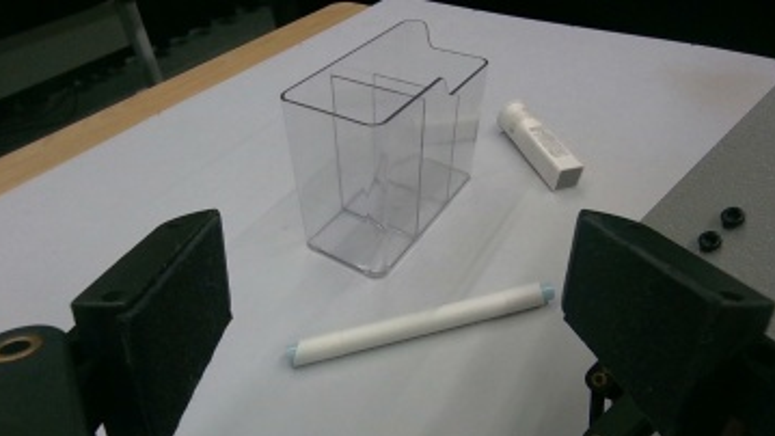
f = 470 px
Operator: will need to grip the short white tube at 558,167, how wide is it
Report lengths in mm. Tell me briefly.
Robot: Roughly 24mm.
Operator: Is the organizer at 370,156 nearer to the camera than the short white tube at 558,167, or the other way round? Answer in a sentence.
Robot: It's the organizer.
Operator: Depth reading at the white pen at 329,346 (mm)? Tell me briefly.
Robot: 239mm.
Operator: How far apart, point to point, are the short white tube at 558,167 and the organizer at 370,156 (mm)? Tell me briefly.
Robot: Approximately 165mm.
